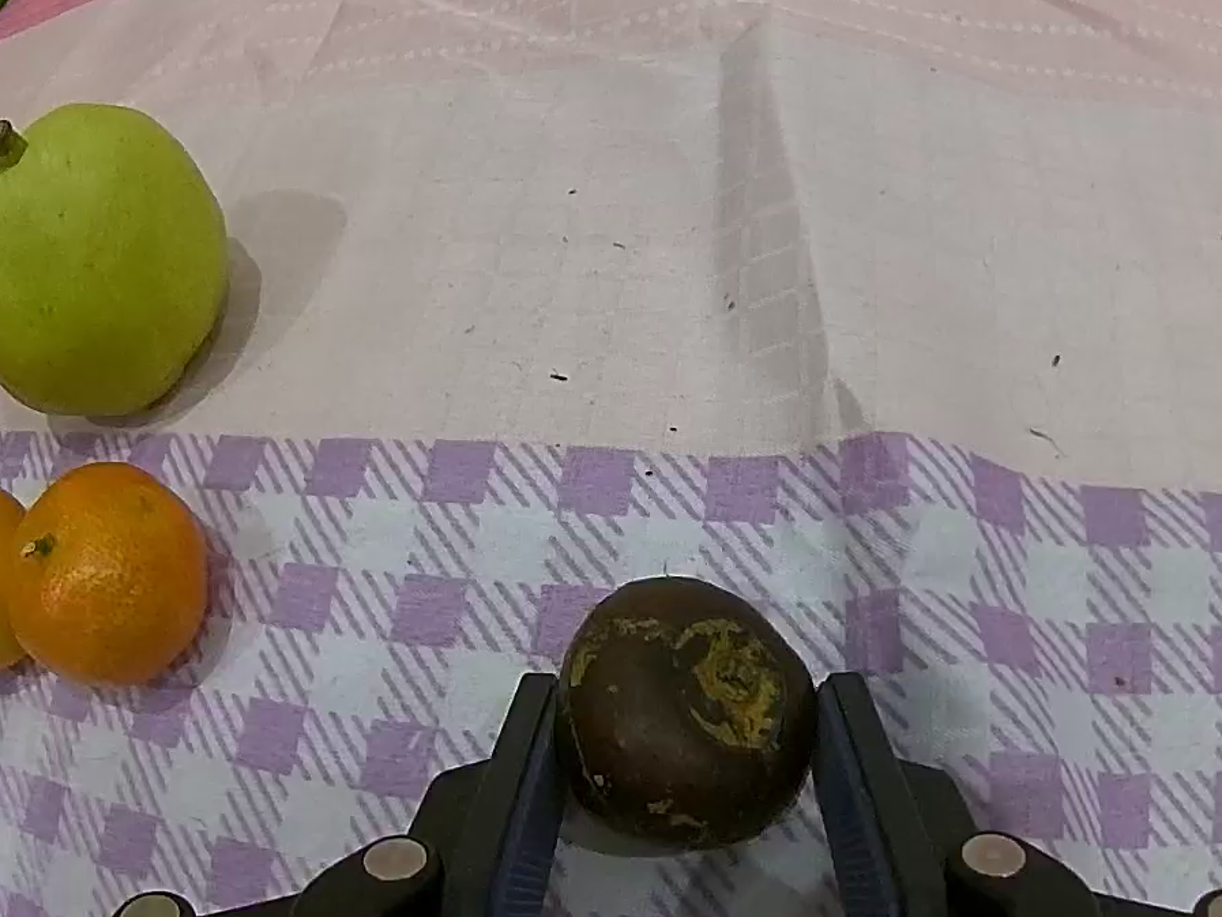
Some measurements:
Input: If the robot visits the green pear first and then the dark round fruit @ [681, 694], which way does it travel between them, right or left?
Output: right
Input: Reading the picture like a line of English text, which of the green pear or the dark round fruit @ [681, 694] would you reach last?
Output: the dark round fruit
